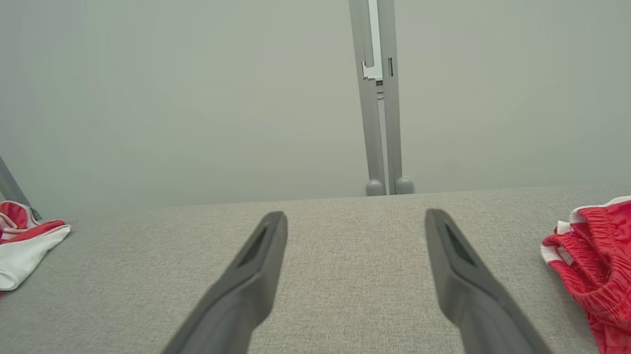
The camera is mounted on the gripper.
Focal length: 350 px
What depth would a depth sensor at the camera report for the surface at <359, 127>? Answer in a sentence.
In this image, the depth of the surface at <359, 127> is roughly 75.2 cm.
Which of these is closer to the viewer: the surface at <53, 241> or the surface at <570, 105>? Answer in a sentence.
Between the surface at <53, 241> and the surface at <570, 105>, the lens is nearest to the surface at <53, 241>.
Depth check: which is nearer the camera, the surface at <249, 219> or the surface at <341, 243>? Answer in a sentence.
Between the surface at <249, 219> and the surface at <341, 243>, the one more in the foreground is the surface at <341, 243>.
